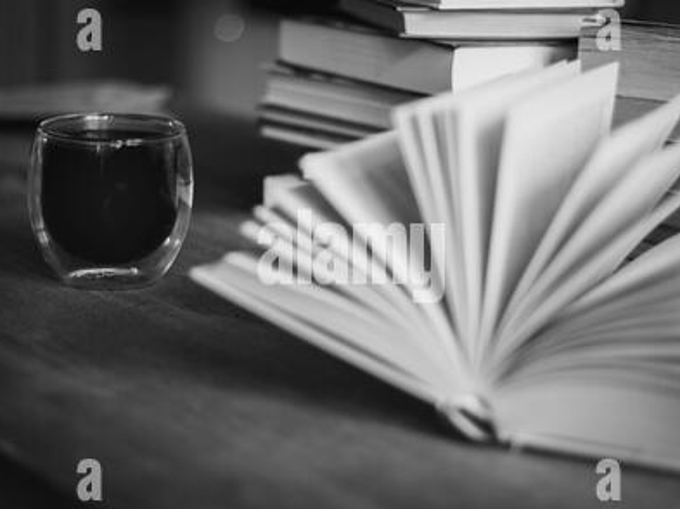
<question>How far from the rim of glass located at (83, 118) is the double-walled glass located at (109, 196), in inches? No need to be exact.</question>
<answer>3 in</answer>
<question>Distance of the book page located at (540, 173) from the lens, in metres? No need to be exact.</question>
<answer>0.74 m</answer>
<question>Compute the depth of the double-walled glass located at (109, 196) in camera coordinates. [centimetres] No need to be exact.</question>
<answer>83 cm</answer>
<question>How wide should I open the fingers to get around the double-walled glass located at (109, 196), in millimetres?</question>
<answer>86 mm</answer>
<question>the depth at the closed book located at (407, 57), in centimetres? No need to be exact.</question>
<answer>95 cm</answer>
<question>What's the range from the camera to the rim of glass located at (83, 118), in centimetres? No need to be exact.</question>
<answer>88 cm</answer>
